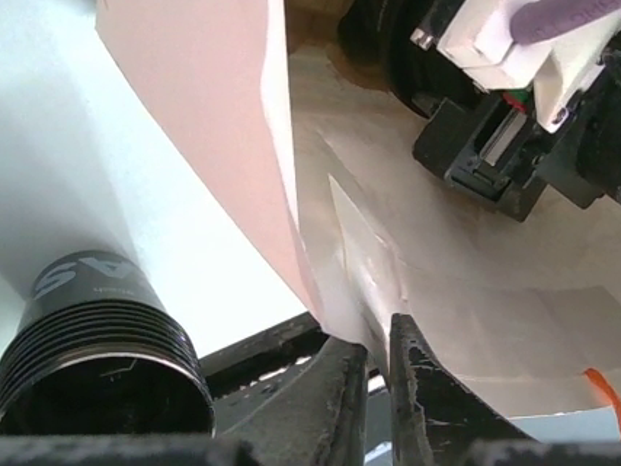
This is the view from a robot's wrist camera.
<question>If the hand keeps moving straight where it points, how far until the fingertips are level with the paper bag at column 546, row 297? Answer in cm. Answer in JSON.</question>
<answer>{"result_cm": 4.9}</answer>
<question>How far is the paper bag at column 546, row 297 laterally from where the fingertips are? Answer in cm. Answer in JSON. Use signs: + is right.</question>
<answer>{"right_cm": 6.0}</answer>
